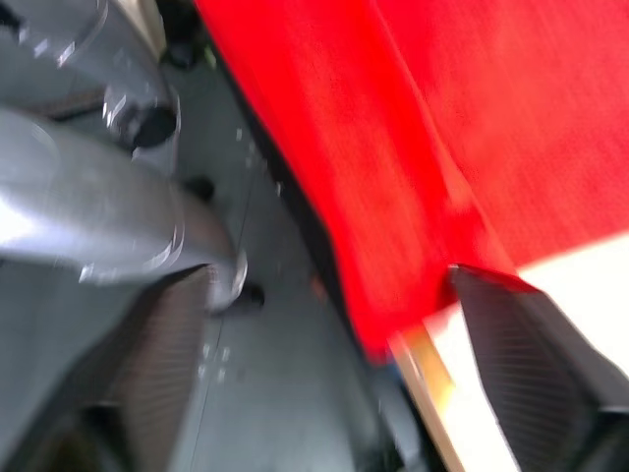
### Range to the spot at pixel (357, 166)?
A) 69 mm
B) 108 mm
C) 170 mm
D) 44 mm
B)

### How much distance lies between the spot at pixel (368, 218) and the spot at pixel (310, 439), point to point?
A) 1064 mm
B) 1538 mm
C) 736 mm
C)

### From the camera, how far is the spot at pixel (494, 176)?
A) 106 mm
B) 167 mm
A)

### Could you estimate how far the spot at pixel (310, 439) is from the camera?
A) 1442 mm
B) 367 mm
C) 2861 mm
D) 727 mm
D)

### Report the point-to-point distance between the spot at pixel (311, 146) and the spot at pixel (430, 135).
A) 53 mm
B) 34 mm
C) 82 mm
B)

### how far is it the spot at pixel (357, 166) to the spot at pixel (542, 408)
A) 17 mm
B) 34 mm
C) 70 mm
C)

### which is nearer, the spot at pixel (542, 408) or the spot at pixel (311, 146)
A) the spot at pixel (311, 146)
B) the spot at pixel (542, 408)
B)

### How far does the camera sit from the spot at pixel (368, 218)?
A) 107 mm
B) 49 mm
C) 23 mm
A)

